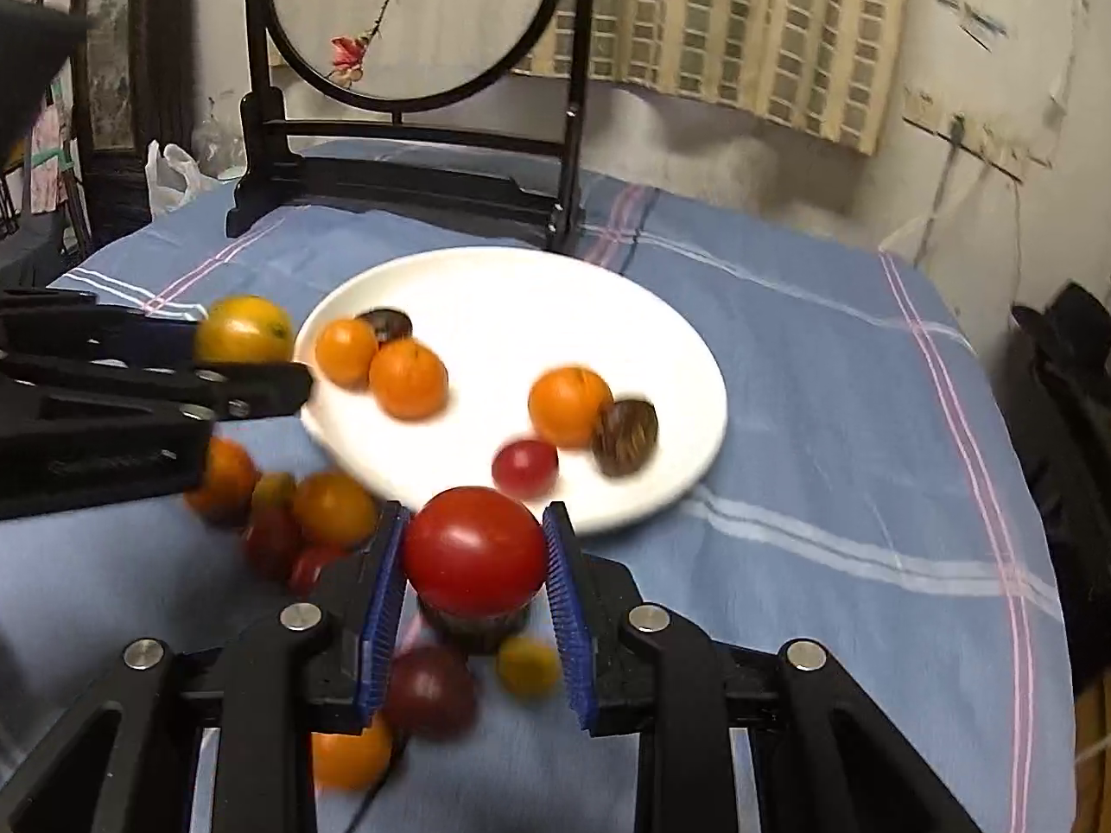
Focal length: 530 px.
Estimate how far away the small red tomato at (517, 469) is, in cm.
25.3
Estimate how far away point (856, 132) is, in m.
0.68
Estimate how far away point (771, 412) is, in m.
0.32
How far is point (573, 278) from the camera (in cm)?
39.0
